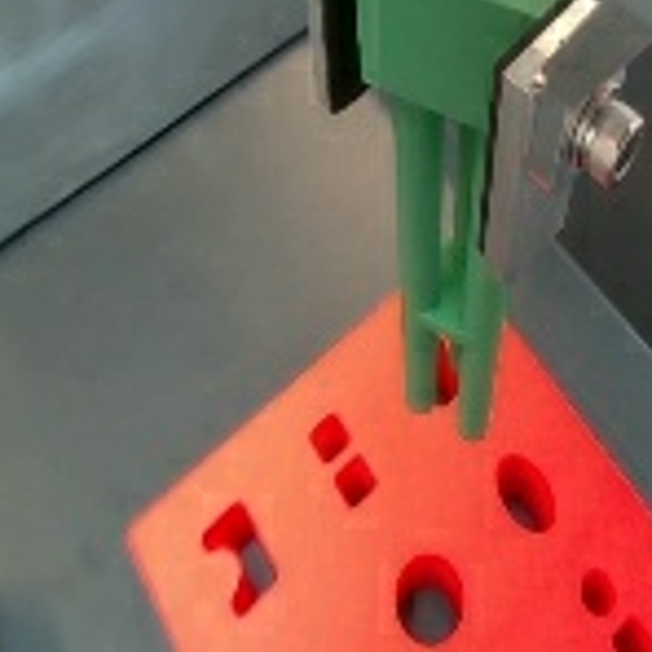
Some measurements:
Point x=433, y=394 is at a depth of 24 centimetres.
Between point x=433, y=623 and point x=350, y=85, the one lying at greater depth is point x=433, y=623.
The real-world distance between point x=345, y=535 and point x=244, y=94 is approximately 31 centimetres.
